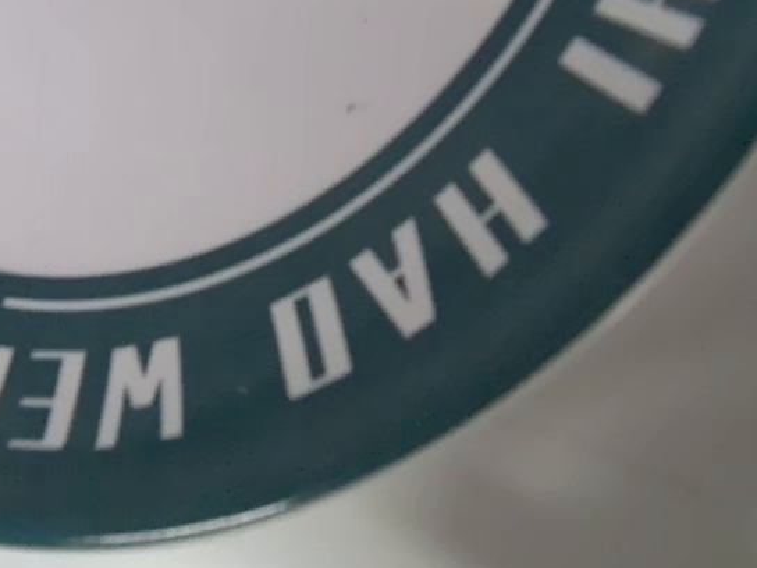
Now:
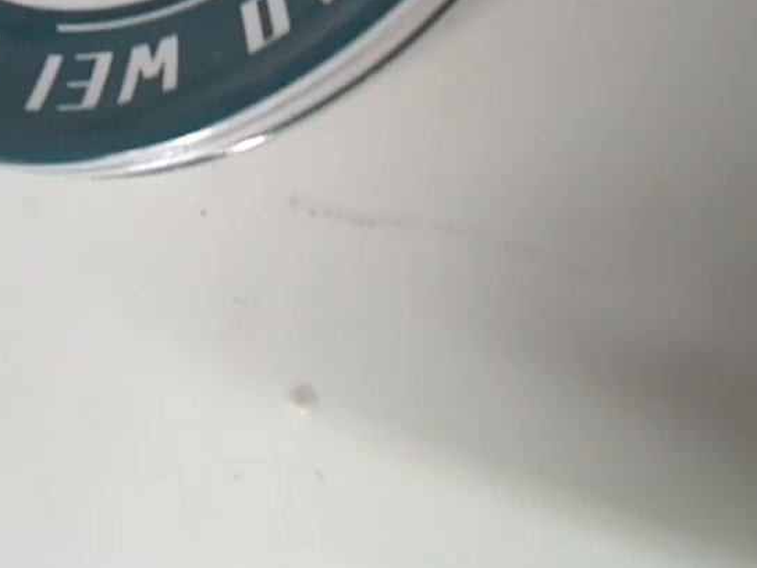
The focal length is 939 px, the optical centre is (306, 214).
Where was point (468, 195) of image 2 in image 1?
[578, 516]
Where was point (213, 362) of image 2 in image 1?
out of view
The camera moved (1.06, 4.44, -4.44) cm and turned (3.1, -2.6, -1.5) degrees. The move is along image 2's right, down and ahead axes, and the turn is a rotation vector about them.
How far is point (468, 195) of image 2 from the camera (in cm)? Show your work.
In image 1: (578, 516)
Lens distortion: small, but non-square pixels can throw off triangulation
Estimated depth ~ 15.5 cm
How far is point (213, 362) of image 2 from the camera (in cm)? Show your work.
In image 1: out of view, so can't triangulate
Estimated depth ~ 16.8 cm
